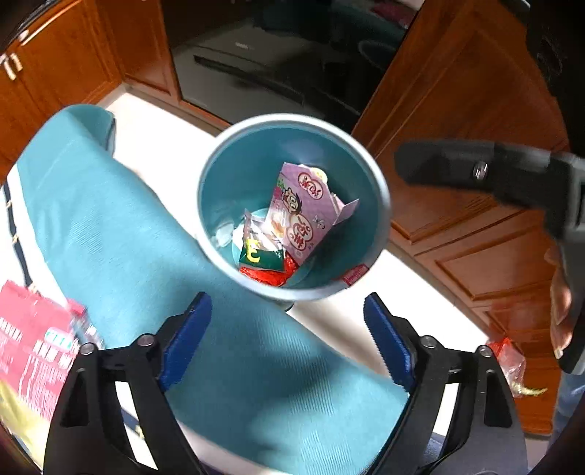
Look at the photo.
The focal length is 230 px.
The green foil wrapper near (259,255) is how far from the spot at (134,78)? I need it in millimeters. Tell me briefly. Answer: Roughly 1016 mm in a straight line.
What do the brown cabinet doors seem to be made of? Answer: Wood
depth of the dark appliance near (256,66) relative to the teal cloth near (120,234), how much more
I need it in millimeters. Answer in a sentence. Answer: Depth difference is 241 mm.
Depth estimate for the spot at (236,253), please. I need it in millimeters. Answer in a sentence. Answer: Its depth is about 427 mm.
distance the pink carton near (307,215) and the teal cloth near (120,234)
I need it in millimeters. Tell me briefly. Answer: Around 260 mm.
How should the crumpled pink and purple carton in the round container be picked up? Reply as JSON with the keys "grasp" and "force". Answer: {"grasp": "pinch the carton by its upper part, from above", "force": "gentle, since thin card crushes easily"}
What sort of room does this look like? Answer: A kitchen
